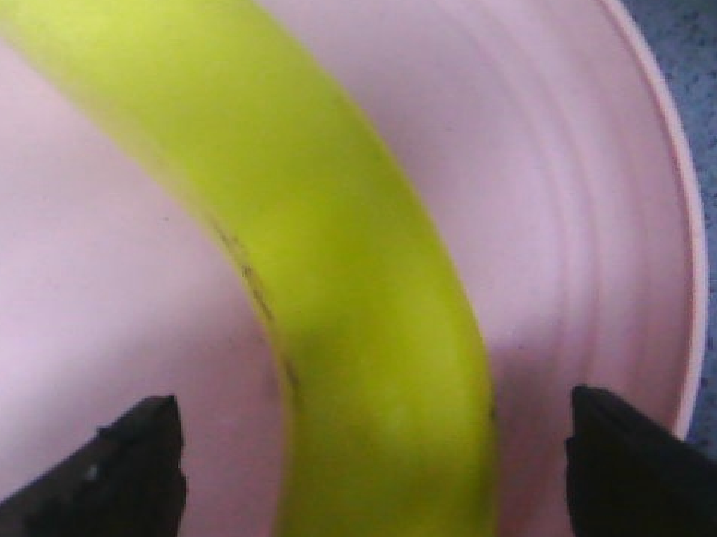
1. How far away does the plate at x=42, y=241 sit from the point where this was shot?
Around 152 millimetres.
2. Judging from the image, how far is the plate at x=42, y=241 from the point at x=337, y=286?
About 66 millimetres apart.
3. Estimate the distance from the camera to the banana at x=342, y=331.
Close to 126 millimetres.
